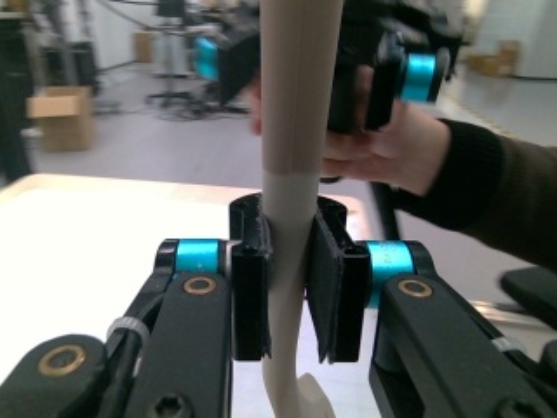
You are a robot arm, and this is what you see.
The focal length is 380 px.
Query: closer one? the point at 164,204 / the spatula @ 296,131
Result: The spatula @ 296,131
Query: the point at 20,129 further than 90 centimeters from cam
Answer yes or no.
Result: Yes
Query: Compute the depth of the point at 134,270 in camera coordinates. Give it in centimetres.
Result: 40.4 centimeters
